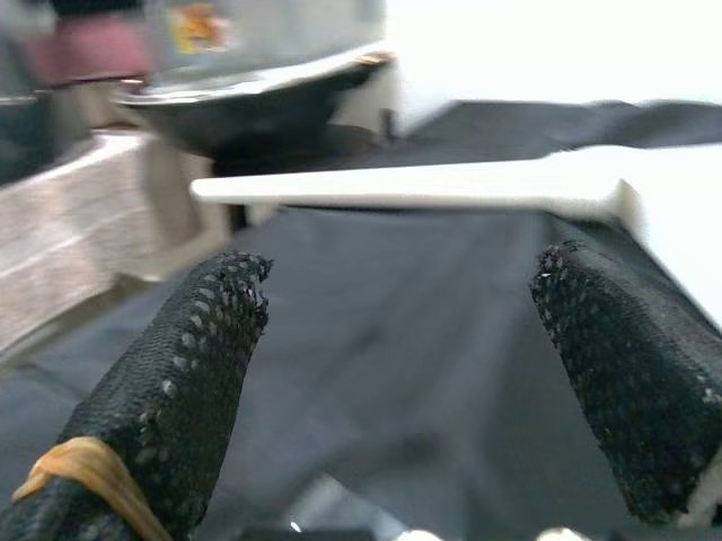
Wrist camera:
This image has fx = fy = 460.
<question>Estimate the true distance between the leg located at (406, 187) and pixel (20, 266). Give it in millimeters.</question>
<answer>~598mm</answer>
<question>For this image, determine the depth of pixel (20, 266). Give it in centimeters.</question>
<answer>~66.0cm</answer>
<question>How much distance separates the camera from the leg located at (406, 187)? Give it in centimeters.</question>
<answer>~39.5cm</answer>
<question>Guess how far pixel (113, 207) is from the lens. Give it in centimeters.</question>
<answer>~76.0cm</answer>
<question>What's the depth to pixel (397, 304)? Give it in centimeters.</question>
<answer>~28.3cm</answer>
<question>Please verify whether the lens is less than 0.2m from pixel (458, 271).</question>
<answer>no</answer>
